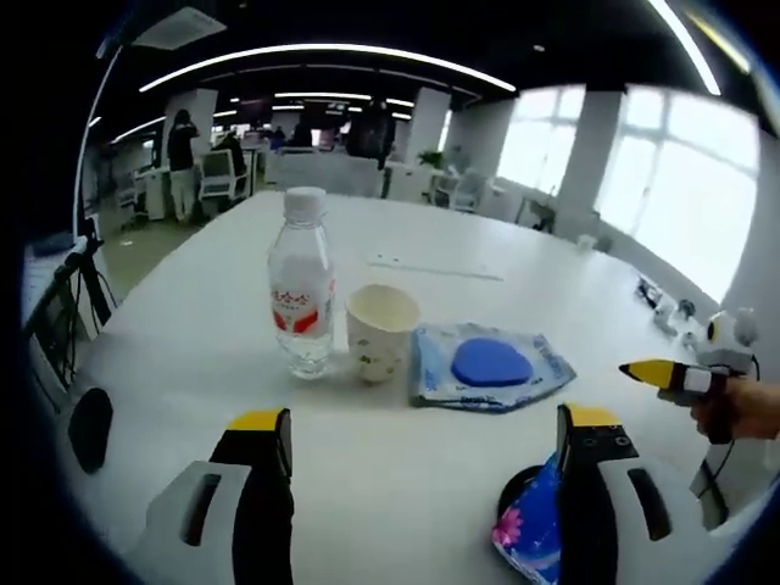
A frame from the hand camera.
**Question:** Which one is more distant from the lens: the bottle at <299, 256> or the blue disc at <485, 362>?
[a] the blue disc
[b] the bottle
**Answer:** a

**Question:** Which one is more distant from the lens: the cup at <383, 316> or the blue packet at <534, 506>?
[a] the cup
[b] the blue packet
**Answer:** a

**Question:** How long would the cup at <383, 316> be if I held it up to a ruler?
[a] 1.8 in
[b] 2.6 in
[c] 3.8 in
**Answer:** c

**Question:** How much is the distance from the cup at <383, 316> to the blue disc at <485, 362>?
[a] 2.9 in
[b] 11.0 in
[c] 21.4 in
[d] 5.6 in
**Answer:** d

